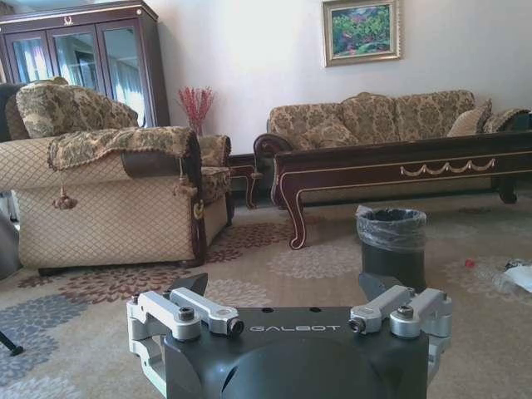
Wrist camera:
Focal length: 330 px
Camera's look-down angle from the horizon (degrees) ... 9 degrees
